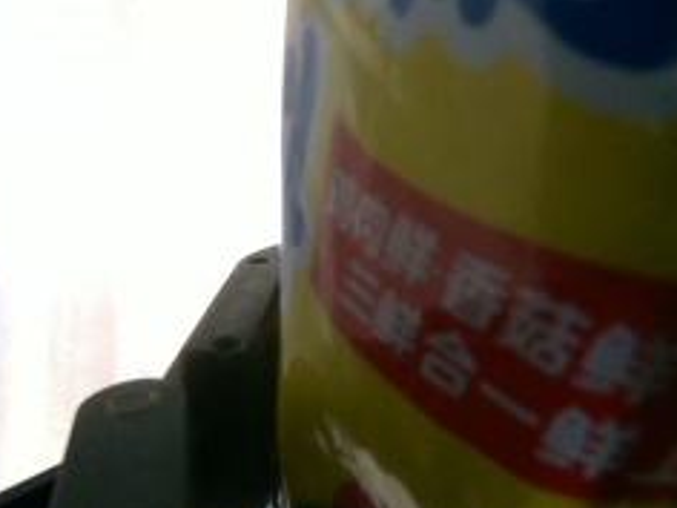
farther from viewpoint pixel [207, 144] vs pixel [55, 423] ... pixel [207, 144]
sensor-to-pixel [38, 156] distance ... 0.177 meters
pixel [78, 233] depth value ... 0.191 meters
